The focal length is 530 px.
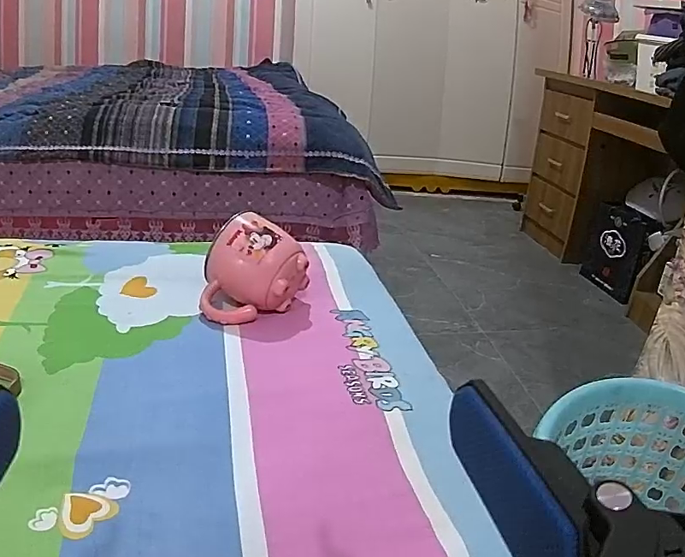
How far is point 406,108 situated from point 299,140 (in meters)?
1.58

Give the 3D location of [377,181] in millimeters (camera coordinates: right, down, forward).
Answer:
(85, -222, 1216)

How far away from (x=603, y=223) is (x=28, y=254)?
6.429 feet

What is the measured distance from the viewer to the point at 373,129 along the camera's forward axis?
8.565ft

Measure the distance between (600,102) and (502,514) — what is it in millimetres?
2098

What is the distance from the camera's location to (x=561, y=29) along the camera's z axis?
8.420ft

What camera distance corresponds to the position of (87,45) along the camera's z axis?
8.634 ft

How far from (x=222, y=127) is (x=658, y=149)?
1.37 m

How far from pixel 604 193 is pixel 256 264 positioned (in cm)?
193.7

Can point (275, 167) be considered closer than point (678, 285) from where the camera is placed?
No

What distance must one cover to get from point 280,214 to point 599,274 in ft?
4.43

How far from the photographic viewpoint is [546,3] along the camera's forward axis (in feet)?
8.16

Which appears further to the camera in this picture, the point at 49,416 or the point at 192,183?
the point at 192,183

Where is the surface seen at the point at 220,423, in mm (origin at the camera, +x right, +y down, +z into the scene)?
(-77, 97, 333)

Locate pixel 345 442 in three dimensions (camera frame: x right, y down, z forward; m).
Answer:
(0.005, 0.107, 0.334)

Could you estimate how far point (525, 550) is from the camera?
0.263 feet

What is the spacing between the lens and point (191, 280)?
500 millimetres

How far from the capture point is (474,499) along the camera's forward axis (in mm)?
298

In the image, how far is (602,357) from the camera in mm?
1430

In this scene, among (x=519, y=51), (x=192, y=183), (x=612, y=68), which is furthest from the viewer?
(x=519, y=51)

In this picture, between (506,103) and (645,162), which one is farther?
(506,103)

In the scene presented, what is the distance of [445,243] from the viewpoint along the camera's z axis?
2113 millimetres

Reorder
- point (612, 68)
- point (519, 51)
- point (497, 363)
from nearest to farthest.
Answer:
point (497, 363), point (612, 68), point (519, 51)
